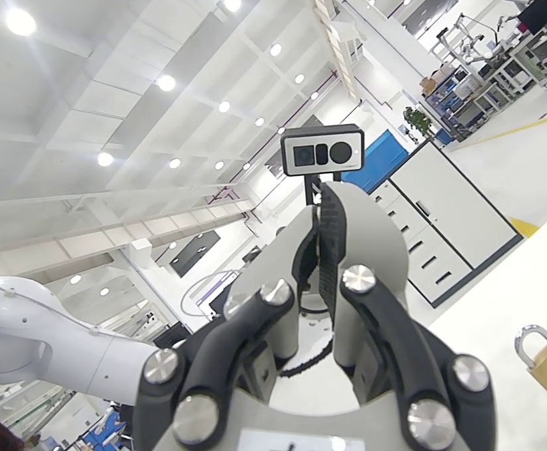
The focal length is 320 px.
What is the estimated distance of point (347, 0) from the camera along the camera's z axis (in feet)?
16.53

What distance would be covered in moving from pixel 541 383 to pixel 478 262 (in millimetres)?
1870

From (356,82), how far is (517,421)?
7.14m

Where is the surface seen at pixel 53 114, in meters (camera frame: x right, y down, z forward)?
(-2.556, -1.288, 3.739)

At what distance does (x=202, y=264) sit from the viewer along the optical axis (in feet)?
23.37

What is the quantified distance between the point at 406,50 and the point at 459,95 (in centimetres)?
142.5

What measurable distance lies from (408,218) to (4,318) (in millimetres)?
1905

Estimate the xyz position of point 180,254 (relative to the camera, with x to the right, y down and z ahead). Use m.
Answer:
(-1.975, 0.619, 7.241)

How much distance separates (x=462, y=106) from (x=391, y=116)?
1331 millimetres

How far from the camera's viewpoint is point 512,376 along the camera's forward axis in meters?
0.33

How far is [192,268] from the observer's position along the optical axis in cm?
717.1

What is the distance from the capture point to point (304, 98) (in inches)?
275.23

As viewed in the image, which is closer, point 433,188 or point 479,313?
point 479,313

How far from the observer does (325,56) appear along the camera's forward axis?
6630 mm

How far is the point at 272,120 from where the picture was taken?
7.14 meters

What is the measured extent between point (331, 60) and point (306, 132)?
7.47 meters

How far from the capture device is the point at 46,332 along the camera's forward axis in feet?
1.59

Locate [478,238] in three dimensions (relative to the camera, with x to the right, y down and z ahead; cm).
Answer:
(126.4, 8.4, 183.4)

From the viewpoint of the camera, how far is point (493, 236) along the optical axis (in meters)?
1.82
